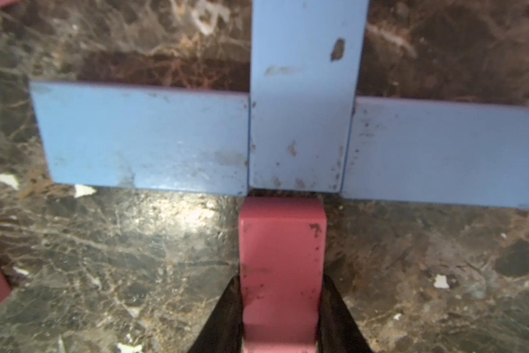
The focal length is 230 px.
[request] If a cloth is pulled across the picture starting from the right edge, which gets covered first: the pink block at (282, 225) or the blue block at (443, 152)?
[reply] The blue block.
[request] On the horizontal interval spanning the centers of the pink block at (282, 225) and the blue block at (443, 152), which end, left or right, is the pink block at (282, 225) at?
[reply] Left.
